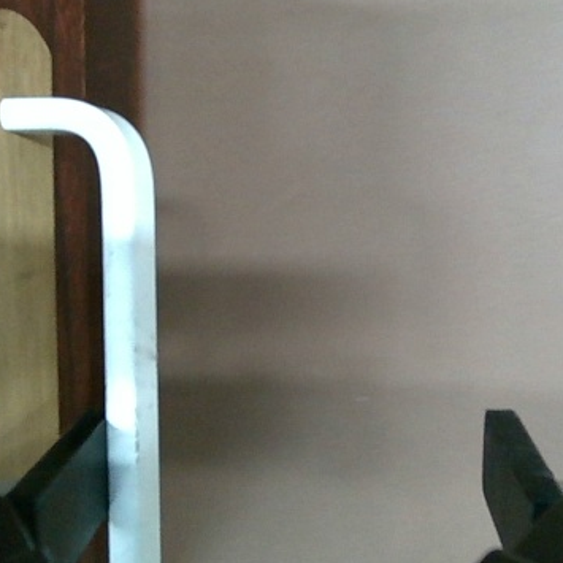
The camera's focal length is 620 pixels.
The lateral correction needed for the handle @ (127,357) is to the left.
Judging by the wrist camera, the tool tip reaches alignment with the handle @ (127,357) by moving up.
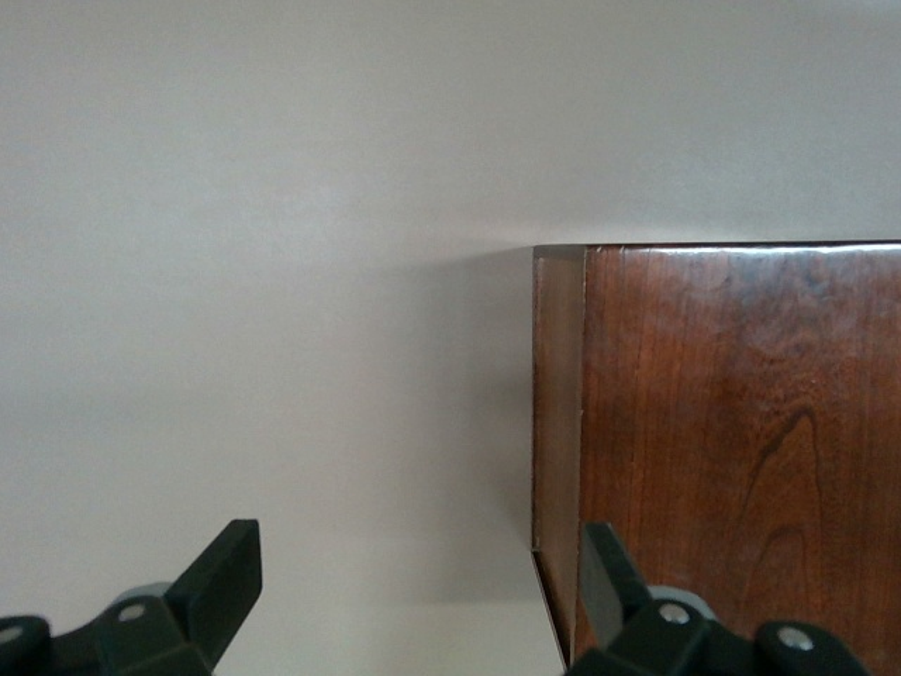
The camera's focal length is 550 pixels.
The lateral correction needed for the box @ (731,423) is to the right.
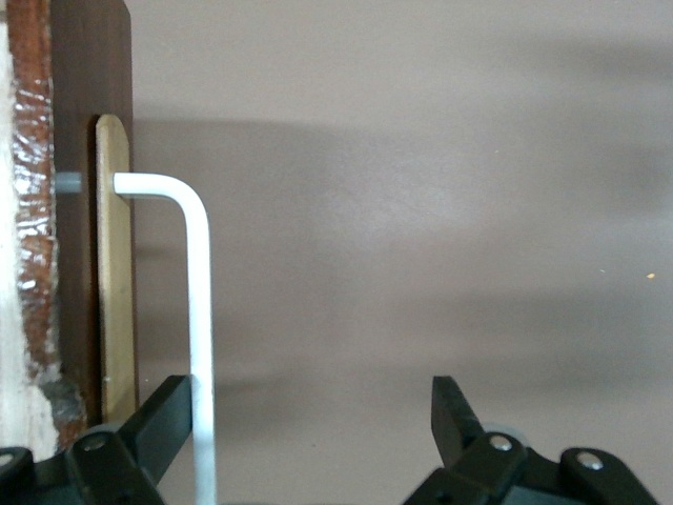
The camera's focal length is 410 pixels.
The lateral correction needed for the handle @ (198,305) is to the left.
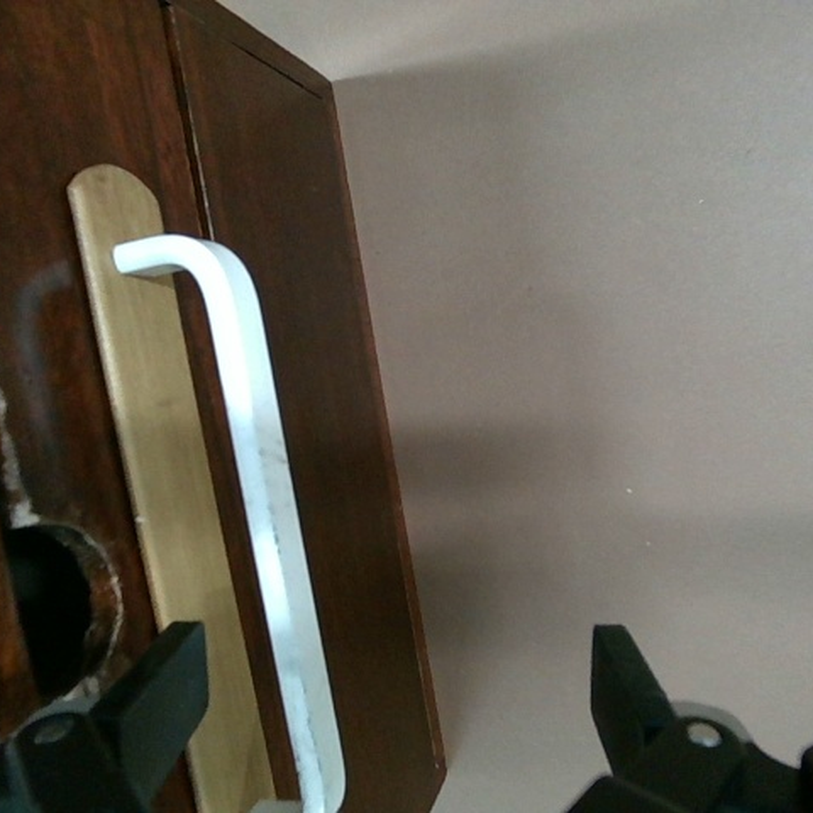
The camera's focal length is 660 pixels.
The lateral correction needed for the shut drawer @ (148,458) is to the left.
